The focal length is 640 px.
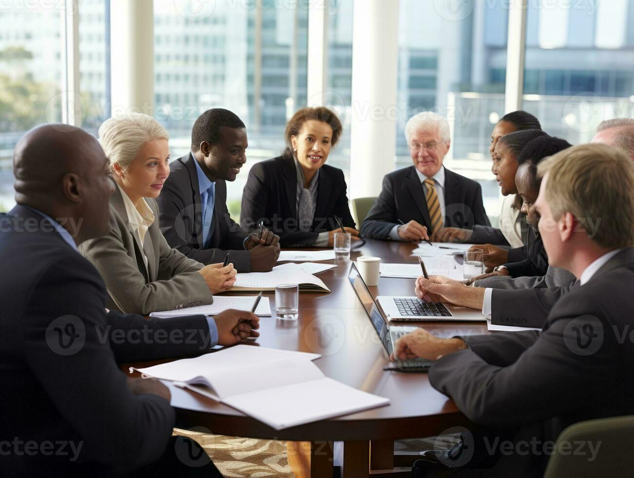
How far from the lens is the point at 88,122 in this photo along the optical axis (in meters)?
4.91

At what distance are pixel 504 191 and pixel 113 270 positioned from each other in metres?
2.04

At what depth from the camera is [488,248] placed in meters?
3.49

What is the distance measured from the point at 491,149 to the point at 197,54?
315cm

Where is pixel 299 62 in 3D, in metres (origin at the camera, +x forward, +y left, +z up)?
(6.45, 0.18, 1.77)

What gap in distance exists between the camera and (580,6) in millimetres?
6055

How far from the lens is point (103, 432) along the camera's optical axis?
1.24m

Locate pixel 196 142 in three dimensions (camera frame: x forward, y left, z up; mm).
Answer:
(3518, 660, 525)

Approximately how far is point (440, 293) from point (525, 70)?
4.48 metres

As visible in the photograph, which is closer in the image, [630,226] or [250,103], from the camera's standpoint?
[630,226]

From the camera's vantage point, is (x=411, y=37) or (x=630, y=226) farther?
(x=411, y=37)

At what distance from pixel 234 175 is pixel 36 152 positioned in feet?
7.10

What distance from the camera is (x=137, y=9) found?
4844 mm

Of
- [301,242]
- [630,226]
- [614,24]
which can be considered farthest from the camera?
[614,24]

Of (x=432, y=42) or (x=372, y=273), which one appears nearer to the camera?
(x=372, y=273)

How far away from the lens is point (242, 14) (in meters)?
6.16

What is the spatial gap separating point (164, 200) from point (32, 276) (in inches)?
76.3

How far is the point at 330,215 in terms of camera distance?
441cm

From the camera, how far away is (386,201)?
444cm

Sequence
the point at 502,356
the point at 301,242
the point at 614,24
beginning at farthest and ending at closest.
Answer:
the point at 614,24, the point at 301,242, the point at 502,356

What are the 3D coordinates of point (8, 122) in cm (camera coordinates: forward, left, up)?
(444, 213, 80)

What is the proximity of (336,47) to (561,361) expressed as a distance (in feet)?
18.0

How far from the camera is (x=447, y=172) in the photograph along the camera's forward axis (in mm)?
4555
